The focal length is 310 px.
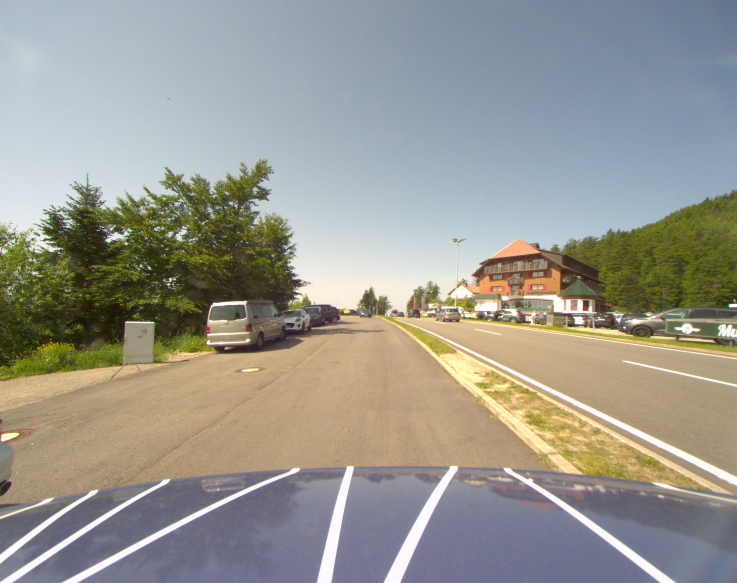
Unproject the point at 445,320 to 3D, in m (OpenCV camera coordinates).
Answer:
(7.59, 2.98, 31.31)

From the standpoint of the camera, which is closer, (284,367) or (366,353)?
(284,367)

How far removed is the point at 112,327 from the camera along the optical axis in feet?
44.9

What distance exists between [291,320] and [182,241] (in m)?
6.93

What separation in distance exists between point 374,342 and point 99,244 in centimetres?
1366

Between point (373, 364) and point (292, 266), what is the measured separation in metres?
19.2

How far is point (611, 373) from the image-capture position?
7428mm

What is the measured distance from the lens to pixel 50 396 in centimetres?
612

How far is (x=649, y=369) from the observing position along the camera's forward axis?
26.1 ft

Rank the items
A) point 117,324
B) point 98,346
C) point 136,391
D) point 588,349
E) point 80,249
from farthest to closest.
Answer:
point 117,324 → point 98,346 → point 80,249 → point 588,349 → point 136,391

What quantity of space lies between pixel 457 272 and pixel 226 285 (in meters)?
33.0

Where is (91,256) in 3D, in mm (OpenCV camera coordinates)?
(-13270, -1662, 14031)

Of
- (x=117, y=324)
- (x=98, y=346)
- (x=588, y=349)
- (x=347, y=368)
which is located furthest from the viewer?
(x=117, y=324)

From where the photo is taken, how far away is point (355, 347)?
41.4 feet

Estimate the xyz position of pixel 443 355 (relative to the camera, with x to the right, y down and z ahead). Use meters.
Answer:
(2.43, 2.09, 10.07)

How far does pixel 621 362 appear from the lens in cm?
888

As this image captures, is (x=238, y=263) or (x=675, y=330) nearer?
(x=675, y=330)

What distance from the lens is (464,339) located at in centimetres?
1484

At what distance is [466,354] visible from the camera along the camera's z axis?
33.8 feet

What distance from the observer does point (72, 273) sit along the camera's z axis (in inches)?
498

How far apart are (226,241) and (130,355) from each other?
29.1ft

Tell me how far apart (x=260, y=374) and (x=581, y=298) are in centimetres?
7337

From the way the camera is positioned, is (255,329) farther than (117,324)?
No
